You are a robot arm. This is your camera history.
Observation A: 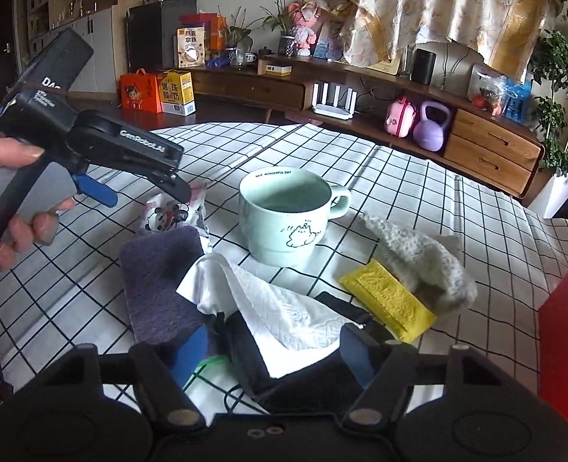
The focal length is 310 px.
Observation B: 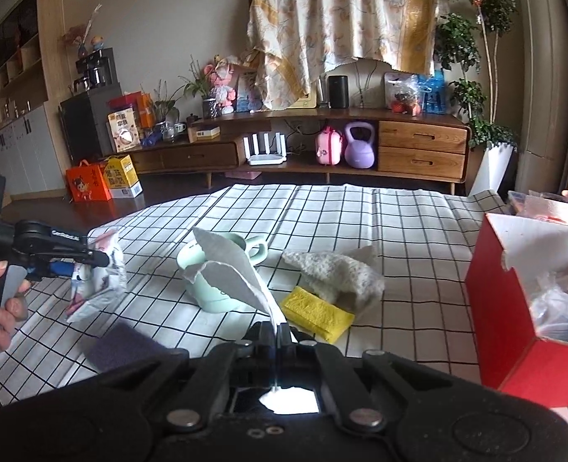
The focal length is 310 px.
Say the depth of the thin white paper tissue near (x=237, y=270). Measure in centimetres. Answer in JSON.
{"estimate_cm": 15.2}

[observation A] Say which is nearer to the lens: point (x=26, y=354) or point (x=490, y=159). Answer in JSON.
{"estimate": "point (x=26, y=354)"}

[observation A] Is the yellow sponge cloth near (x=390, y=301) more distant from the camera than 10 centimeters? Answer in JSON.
{"estimate": true}

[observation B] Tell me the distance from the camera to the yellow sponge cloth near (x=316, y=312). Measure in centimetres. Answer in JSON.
{"estimate_cm": 33.1}

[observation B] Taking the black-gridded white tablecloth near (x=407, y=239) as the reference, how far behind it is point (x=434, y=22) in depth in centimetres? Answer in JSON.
{"estimate_cm": 80.1}

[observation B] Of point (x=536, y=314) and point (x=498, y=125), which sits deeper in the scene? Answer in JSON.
{"estimate": "point (x=498, y=125)"}

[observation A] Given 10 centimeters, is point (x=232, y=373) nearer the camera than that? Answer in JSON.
{"estimate": false}

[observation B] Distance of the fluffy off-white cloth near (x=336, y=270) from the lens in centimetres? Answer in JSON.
{"estimate_cm": 36.8}

